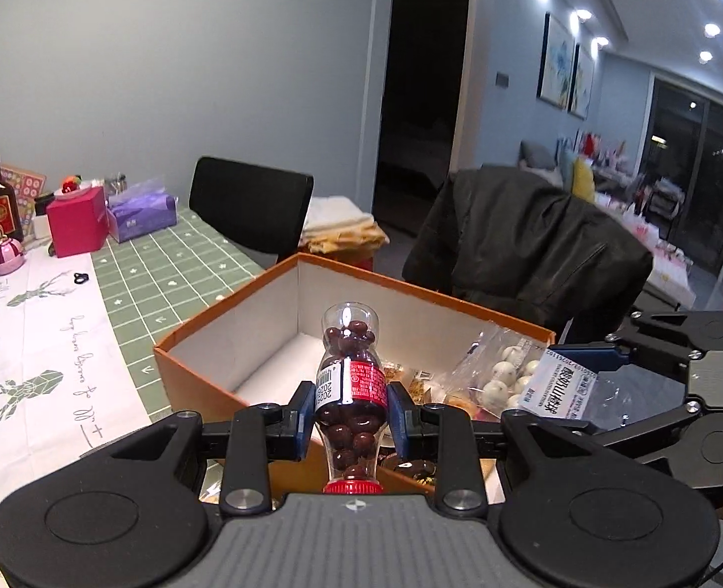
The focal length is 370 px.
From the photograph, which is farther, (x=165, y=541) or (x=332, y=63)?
(x=332, y=63)

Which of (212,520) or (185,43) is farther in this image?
(185,43)

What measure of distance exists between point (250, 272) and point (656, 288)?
238.1cm

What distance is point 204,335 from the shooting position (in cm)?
31.1

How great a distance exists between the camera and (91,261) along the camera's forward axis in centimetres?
60.0

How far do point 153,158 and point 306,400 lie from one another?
107.0 cm

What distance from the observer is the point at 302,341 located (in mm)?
463

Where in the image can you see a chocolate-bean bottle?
(351,389)

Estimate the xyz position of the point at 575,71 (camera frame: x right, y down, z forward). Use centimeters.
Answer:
(211.4, -220.2, 272.9)

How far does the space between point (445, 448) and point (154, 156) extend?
1.129 metres

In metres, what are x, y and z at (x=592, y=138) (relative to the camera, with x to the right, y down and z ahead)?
(2.783, -1.891, 3.560)

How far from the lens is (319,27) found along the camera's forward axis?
106.1 cm

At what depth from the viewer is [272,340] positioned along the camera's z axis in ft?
1.391

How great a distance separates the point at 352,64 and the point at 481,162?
138.0cm

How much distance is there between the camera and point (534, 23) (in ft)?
6.616

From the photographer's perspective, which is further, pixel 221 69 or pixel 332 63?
pixel 332 63

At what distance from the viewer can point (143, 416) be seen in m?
0.327

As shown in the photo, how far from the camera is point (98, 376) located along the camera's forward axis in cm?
36.0
